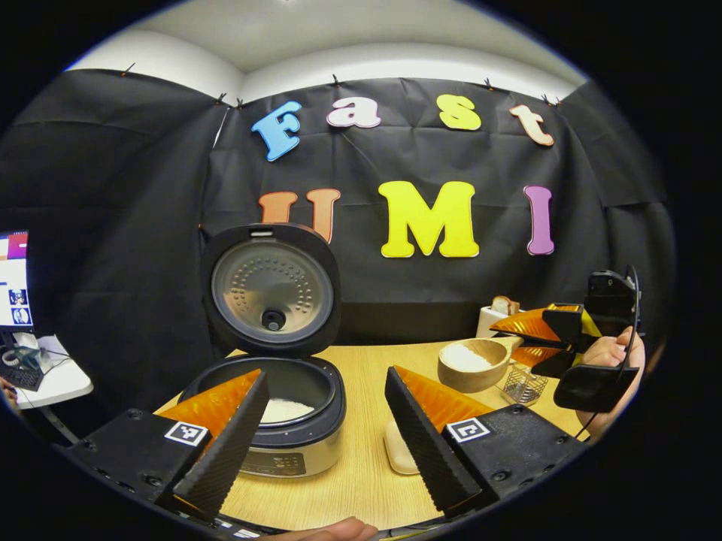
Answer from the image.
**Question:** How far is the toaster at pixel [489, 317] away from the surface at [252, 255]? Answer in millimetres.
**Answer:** about 683 millimetres

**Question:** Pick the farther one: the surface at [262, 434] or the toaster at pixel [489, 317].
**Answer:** the toaster at pixel [489, 317]

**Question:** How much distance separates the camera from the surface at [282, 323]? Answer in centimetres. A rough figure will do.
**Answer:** about 35 centimetres

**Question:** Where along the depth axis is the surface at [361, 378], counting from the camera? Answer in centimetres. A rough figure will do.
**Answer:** about 56 centimetres

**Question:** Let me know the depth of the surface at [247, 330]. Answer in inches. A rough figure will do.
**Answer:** about 14 inches

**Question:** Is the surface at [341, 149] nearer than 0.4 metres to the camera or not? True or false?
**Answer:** false

